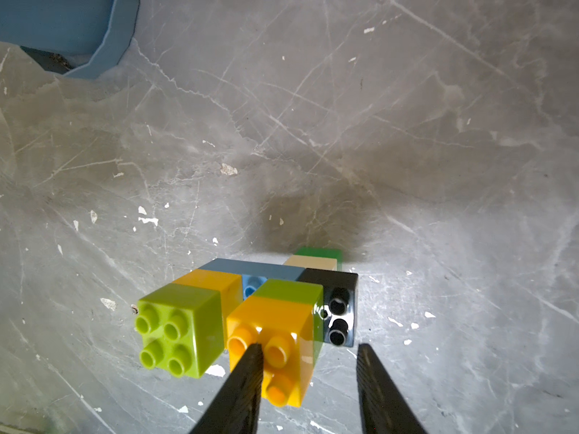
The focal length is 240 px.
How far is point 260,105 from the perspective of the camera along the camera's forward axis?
183mm

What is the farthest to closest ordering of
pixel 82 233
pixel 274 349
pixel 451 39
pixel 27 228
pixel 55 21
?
1. pixel 27 228
2. pixel 82 233
3. pixel 55 21
4. pixel 451 39
5. pixel 274 349

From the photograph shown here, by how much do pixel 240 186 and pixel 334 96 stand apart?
95 millimetres

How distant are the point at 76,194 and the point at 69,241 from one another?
5.4cm

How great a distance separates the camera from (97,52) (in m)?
0.196

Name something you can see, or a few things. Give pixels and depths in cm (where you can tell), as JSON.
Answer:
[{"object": "yellow-topped prong", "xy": [270, 330], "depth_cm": 9.0}, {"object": "lime-topped prong", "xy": [180, 330], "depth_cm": 10.5}, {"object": "blue pot", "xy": [44, 30], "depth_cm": 17.7}, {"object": "blue crossbar", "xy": [251, 271]}]

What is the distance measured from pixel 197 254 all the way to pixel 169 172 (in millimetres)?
72

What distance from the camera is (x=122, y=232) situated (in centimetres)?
25.4

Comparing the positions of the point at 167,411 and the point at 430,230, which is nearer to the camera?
the point at 430,230

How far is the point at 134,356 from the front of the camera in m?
0.280

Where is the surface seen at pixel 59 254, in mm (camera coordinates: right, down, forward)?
(-257, 39, 293)

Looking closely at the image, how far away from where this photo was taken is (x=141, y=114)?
0.222 m

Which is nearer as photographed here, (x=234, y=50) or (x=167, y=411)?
(x=234, y=50)

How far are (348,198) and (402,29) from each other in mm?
103

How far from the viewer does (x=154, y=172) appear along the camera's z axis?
0.228m

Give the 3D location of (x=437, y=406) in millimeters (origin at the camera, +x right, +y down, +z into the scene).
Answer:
(111, 133, 173)

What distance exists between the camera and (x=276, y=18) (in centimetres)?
17.0

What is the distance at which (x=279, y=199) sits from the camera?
0.624 ft
